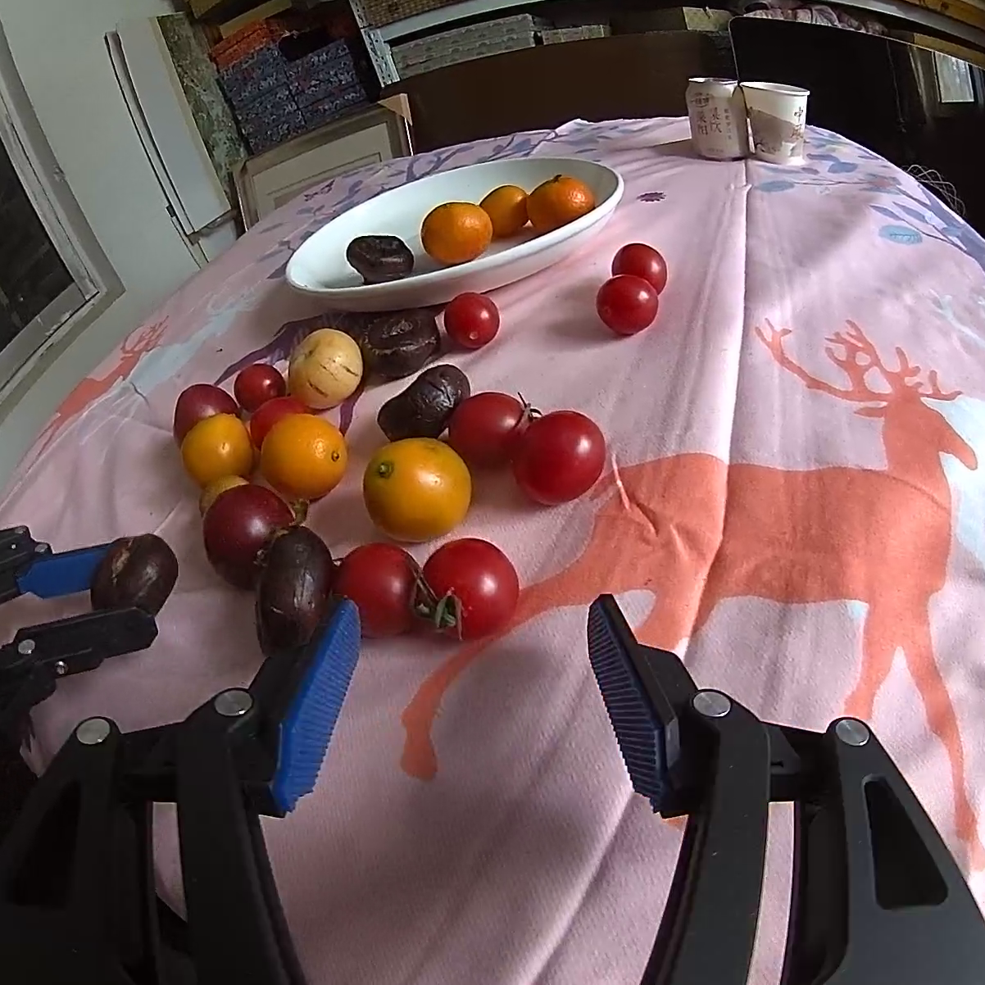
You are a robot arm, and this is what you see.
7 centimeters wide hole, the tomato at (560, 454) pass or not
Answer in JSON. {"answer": true}
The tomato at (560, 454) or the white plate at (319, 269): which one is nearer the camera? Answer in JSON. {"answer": "tomato"}
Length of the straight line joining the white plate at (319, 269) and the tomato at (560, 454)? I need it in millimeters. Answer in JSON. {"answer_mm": 295}
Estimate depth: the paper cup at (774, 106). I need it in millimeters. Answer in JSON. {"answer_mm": 324}
